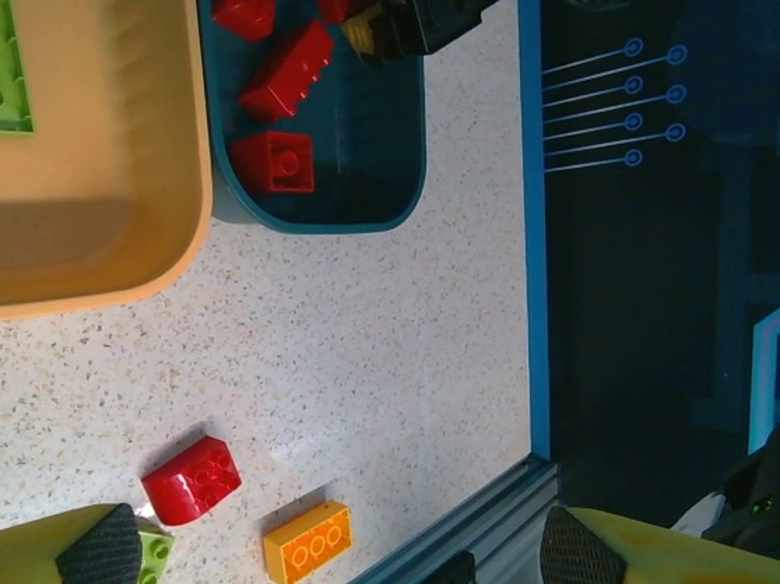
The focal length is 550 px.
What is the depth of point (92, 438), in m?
0.283
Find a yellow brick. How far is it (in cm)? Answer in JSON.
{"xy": [306, 544], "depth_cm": 36.6}
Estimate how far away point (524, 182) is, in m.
0.608
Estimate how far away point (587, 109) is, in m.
0.598
